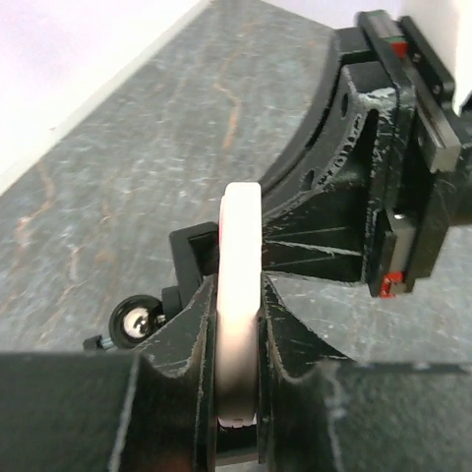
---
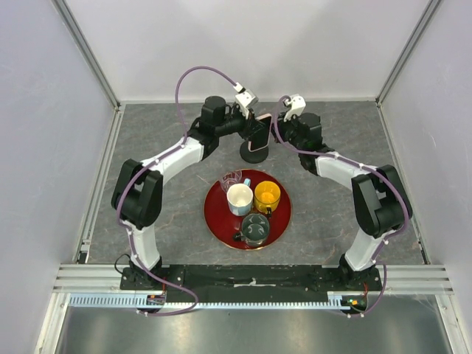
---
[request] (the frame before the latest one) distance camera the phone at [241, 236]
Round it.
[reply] 12 cm
